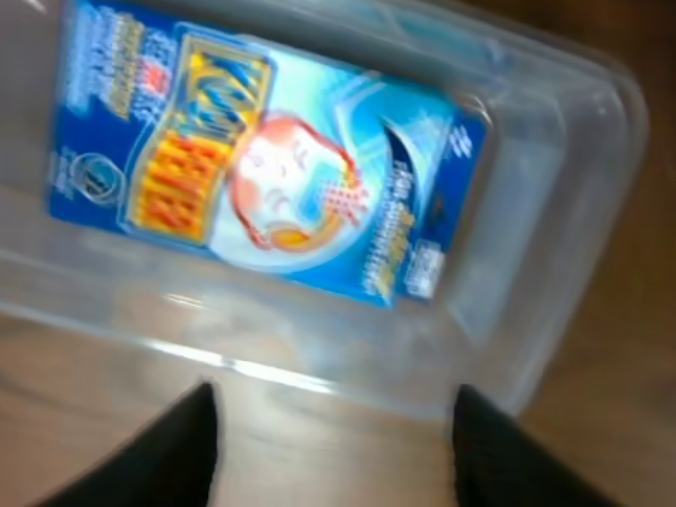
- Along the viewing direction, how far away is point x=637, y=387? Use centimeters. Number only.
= 28.3
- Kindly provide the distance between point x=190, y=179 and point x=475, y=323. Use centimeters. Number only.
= 17.6
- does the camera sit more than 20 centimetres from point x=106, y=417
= Yes.
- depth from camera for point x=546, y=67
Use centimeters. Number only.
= 23.1
